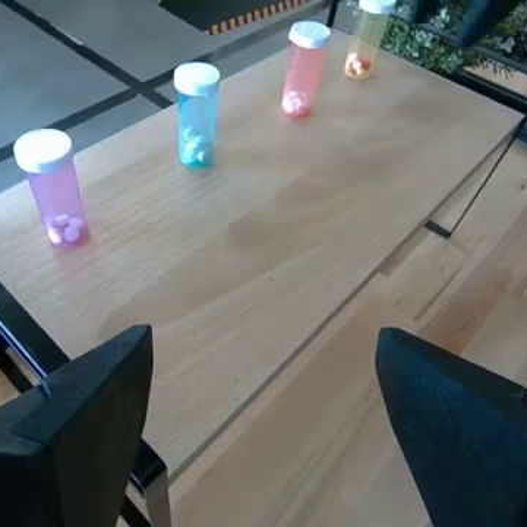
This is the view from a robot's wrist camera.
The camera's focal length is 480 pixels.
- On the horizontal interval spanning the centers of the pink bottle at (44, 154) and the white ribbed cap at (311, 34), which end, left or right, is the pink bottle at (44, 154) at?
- Left
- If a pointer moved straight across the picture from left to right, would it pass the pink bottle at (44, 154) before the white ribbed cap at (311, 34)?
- Yes
